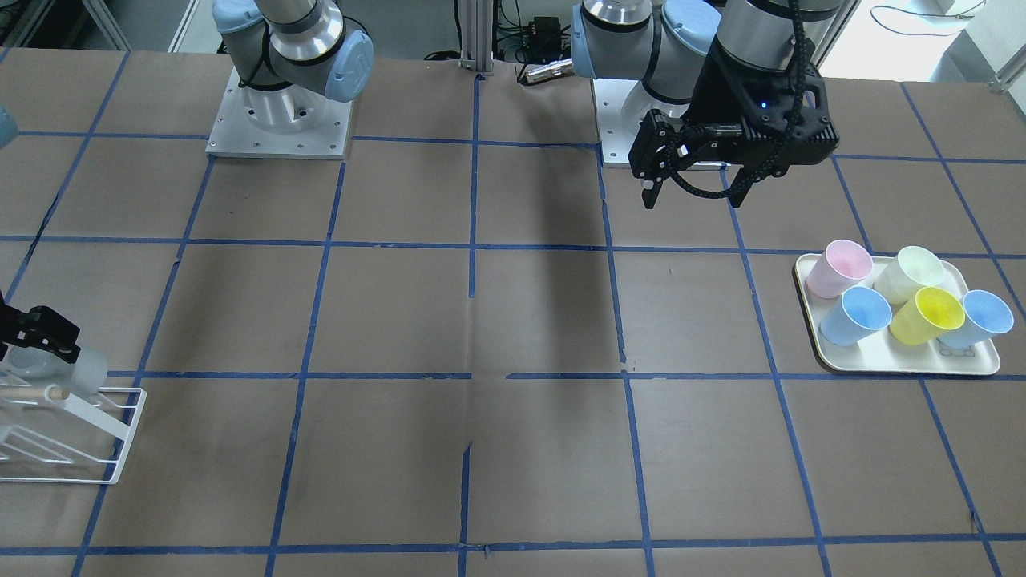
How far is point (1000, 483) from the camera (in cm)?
80.6
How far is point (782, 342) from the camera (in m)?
0.91
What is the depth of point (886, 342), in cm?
90.9
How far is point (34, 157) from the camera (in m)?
1.03
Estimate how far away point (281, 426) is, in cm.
80.2
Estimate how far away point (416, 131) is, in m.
1.10
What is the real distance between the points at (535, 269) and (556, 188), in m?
0.19
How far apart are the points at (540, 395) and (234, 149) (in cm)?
73.1
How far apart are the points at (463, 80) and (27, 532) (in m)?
1.01
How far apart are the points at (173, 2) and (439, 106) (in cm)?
219.6
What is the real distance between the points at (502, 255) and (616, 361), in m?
0.26
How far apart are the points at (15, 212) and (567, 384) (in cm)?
97.7
